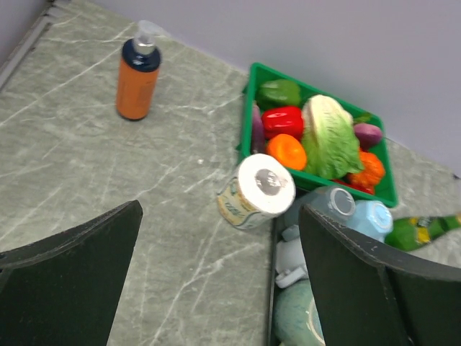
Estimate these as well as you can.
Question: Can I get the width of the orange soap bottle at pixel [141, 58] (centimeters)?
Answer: 5.4 centimeters

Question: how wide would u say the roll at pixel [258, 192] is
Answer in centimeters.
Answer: 12.9 centimeters

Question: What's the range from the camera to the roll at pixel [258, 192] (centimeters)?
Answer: 42.5 centimeters

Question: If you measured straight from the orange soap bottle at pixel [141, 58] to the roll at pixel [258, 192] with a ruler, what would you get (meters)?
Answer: 0.252 meters

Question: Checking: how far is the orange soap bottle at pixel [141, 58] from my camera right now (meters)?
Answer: 0.384 meters

